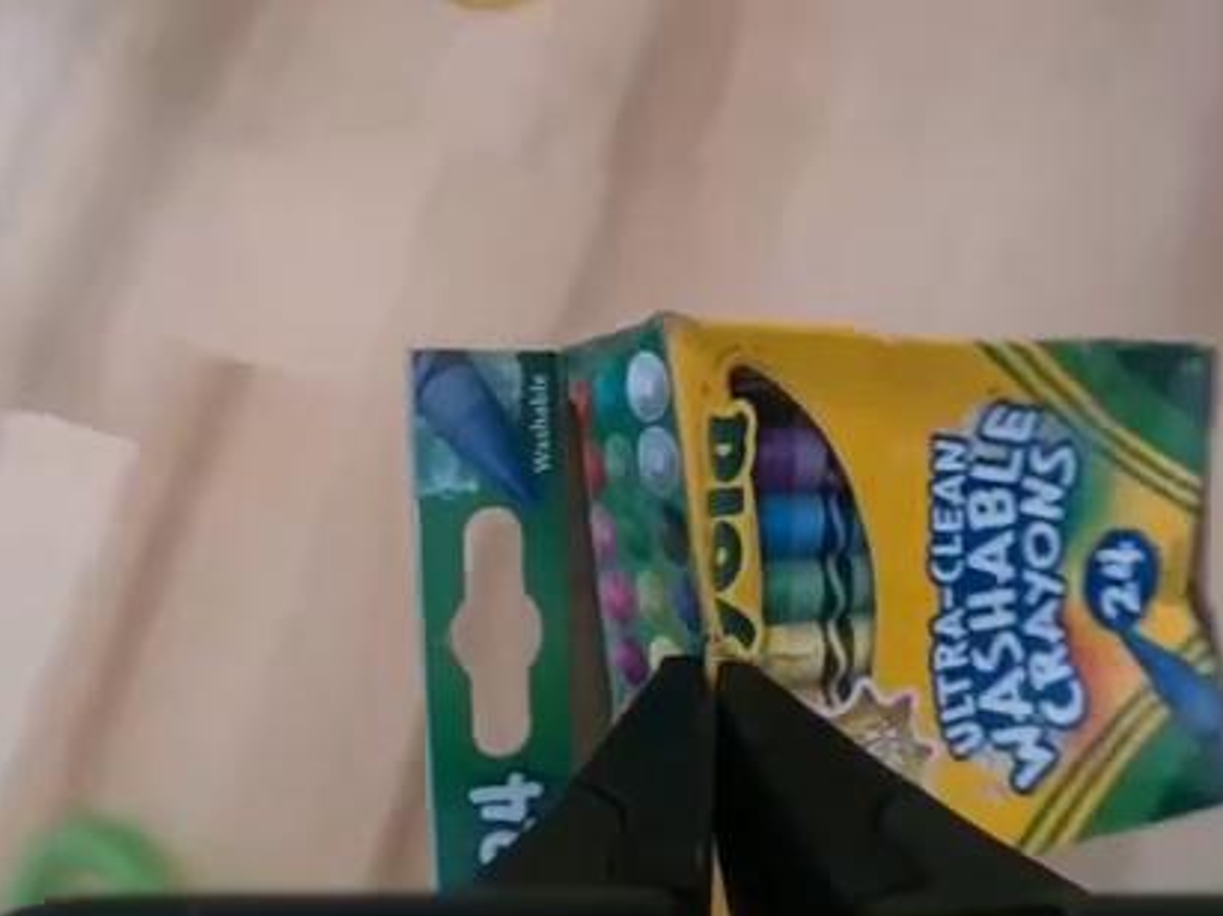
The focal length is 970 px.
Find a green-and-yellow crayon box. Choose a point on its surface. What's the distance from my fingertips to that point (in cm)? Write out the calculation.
Where the fingertips would meet: at (713, 712), depth ≈ 11.0 cm
Green-and-yellow crayon box: at (891, 518), depth ≈ 11.3 cm
Forward = object depth - fingertip depth = 11.3 - 11.0 = 0.3 cm
Right of the fingertips ≈ 2.1 cm
Down from the fingertips ≈ -2.2 cm
Total distance = √(forward² + right² + down²) = √(0.3² + 2.1² + (-2.2)²) = 3.1 cm
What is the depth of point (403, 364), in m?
0.224
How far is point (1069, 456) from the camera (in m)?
0.122
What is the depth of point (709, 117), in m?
0.223
